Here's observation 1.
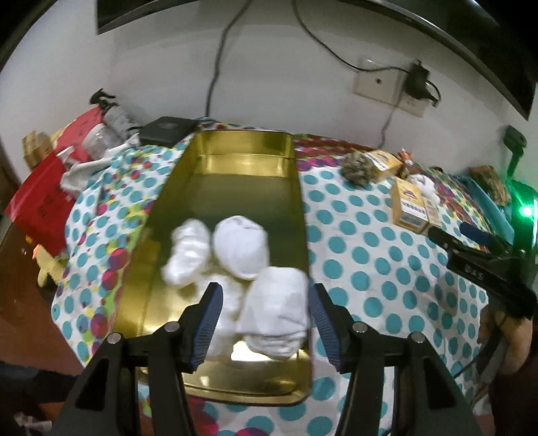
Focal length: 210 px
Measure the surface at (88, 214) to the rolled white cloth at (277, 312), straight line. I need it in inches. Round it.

13 inches

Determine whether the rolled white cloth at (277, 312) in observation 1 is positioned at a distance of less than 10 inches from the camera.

yes

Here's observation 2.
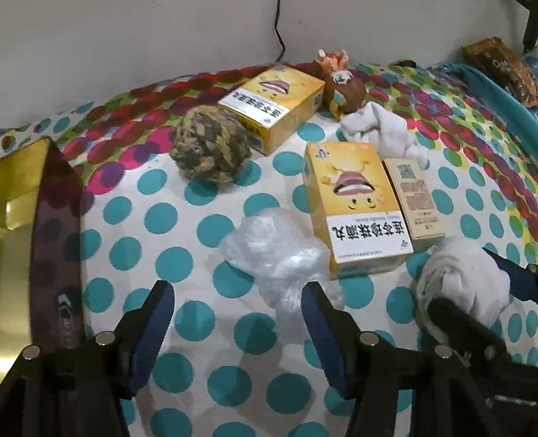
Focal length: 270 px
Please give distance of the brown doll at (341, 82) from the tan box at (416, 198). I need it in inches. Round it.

5 inches

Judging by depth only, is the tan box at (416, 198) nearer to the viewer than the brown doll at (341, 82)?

yes

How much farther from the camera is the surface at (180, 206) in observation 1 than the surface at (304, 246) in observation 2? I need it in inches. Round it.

5 inches

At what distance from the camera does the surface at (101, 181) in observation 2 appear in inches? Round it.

7 inches

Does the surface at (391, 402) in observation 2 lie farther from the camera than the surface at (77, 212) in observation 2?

no

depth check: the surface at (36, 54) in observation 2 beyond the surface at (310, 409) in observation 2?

yes

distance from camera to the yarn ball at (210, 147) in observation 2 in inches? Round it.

6 inches

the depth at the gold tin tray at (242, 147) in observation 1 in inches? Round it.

13 inches

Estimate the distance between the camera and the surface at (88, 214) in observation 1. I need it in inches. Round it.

10 inches

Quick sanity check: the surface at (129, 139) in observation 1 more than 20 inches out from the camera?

no

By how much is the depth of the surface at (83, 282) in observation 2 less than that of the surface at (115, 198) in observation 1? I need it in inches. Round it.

5 inches

